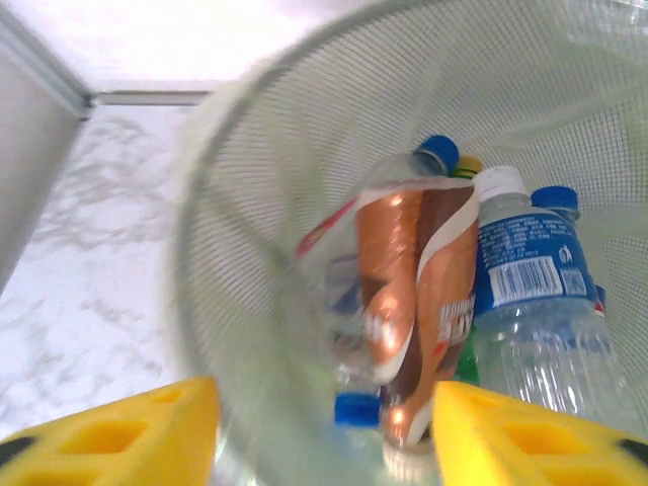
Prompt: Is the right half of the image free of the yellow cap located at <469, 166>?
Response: no

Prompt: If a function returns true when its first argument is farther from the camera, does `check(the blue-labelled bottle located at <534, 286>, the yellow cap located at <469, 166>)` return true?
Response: no

